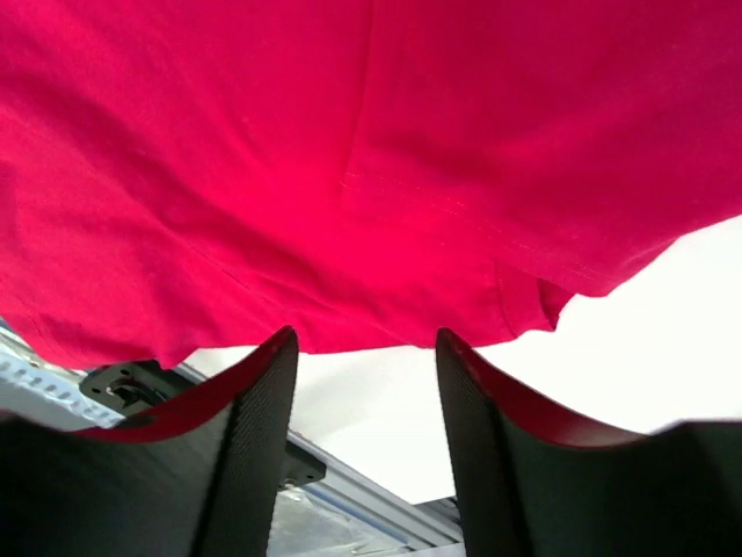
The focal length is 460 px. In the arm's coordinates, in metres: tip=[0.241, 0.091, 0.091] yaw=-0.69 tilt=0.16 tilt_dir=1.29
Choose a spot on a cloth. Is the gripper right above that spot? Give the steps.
Cloth: at (359, 173)
Going straight down, the gripper lands at: (378, 206)
Error right in the image ≈ -0.008 m
Error up in the image ≈ 0.016 m
Image right, in the arm's axes = (cos(yaw), sin(yaw)) = (cos(-0.69), sin(-0.69)) = (0.771, -0.637)
Image up, in the arm's axes = (-sin(yaw), cos(yaw)) = (0.637, 0.771)
Move = error right · image right + error up · image up = -0.008 · (0.771, -0.637) + 0.016 · (0.637, 0.771) = (0.004, 0.017) m
New position = tip + move = (0.241, 0.091) + (0.004, 0.017) = (0.245, 0.108) m
Length of the move = √(0.004² + 0.017²) = 0.017 m
Lined up (within 0.02 m)? 0.017 < 0.02, so yes
